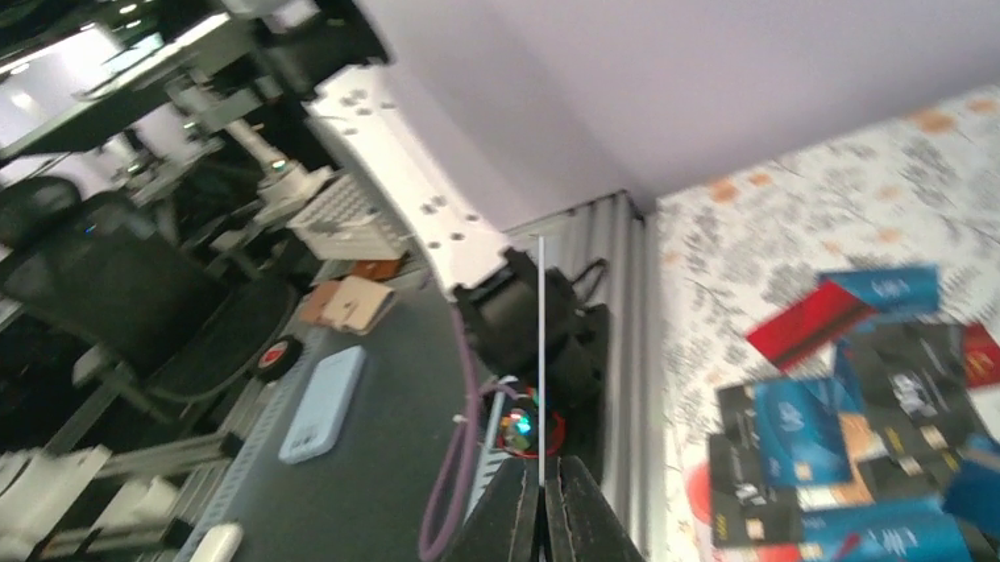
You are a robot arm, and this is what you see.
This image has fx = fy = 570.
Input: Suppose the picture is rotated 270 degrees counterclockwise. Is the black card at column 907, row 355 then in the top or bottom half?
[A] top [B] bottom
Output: B
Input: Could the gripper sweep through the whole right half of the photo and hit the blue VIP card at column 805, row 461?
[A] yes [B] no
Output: A
